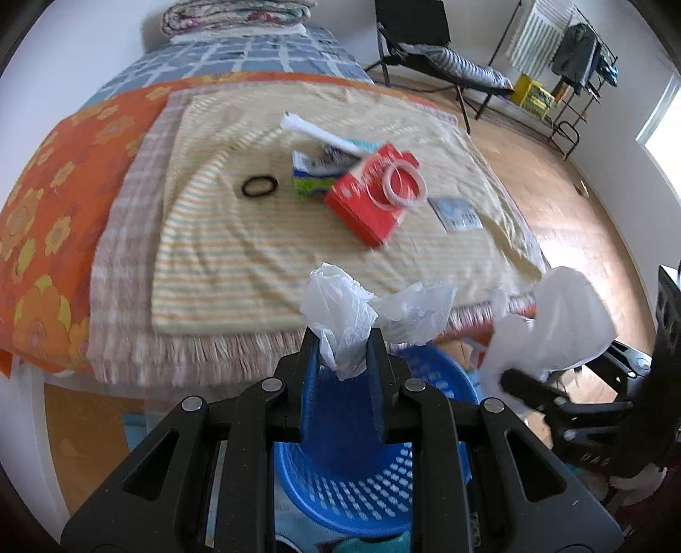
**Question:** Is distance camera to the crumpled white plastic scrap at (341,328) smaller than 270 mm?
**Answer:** yes

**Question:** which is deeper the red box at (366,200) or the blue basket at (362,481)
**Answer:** the blue basket

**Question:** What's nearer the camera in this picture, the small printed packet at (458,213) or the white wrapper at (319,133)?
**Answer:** the white wrapper

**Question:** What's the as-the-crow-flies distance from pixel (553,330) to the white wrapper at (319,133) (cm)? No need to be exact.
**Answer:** 31 cm

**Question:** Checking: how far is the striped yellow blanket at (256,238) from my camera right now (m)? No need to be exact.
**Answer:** 0.25 m

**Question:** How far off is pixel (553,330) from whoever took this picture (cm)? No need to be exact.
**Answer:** 13 cm

